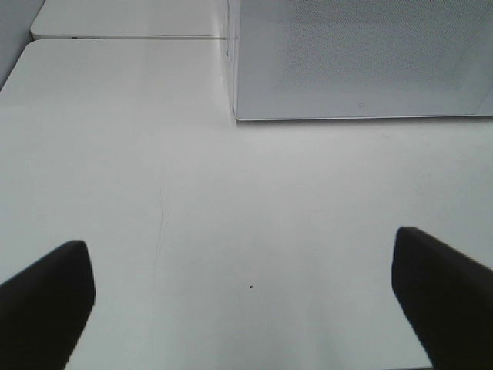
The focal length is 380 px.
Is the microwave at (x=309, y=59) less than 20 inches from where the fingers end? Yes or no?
yes
